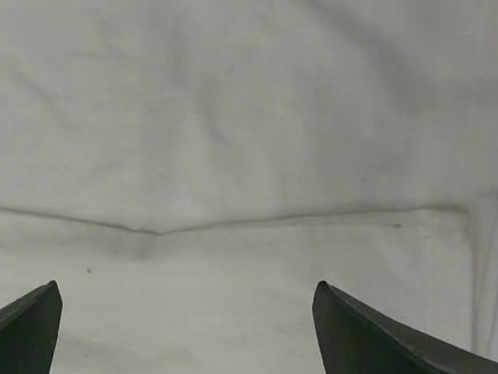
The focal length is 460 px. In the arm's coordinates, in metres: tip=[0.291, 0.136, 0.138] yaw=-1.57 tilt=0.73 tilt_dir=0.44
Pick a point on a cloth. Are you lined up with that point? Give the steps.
Cloth: at (173, 98)
Spot straight below the gripper: (263, 224)
Error right in the picture: about -0.055 m
Error up in the picture: about 0.072 m
Picture right, in the arm's axes = (cos(yaw), sin(yaw)) = (cos(-1.57), sin(-1.57)) = (0.001, -1.000)
Picture up, in the arm's axes = (-sin(yaw), cos(yaw)) = (1.000, 0.001)
Move = error right * picture right + error up * picture up = -0.055 * (0.001, -1.000) + 0.072 * (1.000, 0.001) = (0.072, 0.055) m
Goal = tip + move = (0.291, 0.136) + (0.072, 0.055) = (0.363, 0.191) m
Length of the move = sqrt(0.072^2 + 0.055^2) = 0.091 m
Lined up (within 0.02 m)? 0.091 >= 0.02, so no
